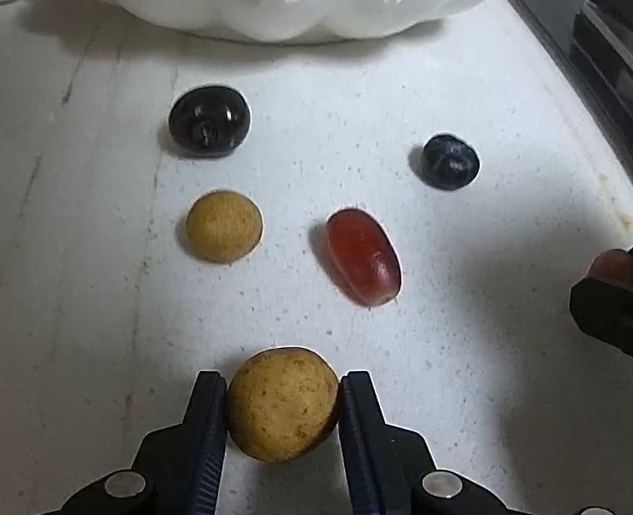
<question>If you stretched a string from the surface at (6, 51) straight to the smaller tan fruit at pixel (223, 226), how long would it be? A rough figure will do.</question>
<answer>18 centimeters.</answer>
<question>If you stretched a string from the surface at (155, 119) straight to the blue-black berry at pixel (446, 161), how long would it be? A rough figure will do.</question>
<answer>11 centimeters.</answer>
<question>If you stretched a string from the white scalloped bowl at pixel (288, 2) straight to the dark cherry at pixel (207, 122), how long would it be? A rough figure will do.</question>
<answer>6 centimeters.</answer>
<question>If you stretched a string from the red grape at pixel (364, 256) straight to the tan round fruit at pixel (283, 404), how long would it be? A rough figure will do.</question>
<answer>6 centimeters.</answer>
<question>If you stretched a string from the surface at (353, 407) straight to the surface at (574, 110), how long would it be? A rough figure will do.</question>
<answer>21 centimeters.</answer>
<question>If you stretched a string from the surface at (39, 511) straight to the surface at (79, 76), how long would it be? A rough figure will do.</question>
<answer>18 centimeters.</answer>
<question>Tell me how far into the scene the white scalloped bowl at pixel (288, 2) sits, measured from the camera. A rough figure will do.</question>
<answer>18 centimeters.</answer>
